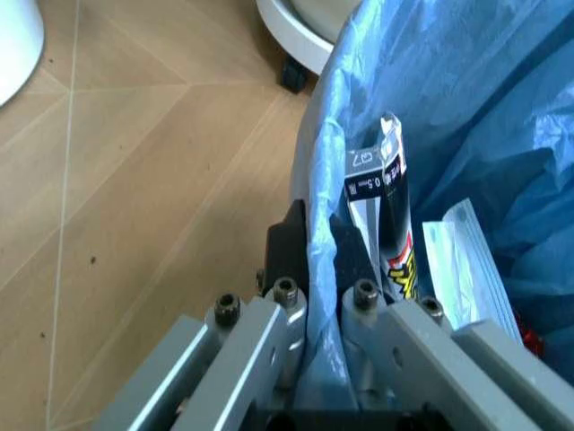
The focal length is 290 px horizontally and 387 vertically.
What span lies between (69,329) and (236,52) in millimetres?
476

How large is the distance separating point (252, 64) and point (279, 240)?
0.558 metres

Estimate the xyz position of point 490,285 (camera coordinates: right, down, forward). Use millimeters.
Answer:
(132, 34, 185)

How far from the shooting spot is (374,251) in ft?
0.548

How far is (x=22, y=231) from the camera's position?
0.399 metres

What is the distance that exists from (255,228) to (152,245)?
6.06 inches

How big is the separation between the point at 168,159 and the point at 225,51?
235mm

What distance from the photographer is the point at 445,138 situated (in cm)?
19.9

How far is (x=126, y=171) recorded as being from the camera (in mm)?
464

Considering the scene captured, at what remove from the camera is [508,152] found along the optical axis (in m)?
0.182

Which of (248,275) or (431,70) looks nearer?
(431,70)

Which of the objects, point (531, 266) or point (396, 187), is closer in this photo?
point (396, 187)

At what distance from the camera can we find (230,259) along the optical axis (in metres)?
0.443

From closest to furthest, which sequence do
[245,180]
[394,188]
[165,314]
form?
[394,188], [165,314], [245,180]

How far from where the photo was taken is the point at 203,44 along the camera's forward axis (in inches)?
23.78

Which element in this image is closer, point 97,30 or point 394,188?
point 394,188

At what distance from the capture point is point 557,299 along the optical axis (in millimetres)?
180

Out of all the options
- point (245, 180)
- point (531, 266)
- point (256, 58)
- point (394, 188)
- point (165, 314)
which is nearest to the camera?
point (394, 188)

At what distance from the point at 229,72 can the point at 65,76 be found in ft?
0.949

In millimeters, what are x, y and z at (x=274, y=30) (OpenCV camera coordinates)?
(-18, -263, 551)

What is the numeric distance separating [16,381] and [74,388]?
63 millimetres

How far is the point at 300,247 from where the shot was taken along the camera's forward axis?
0.109 meters

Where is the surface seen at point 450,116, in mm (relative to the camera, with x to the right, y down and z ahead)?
(109, -49, 189)
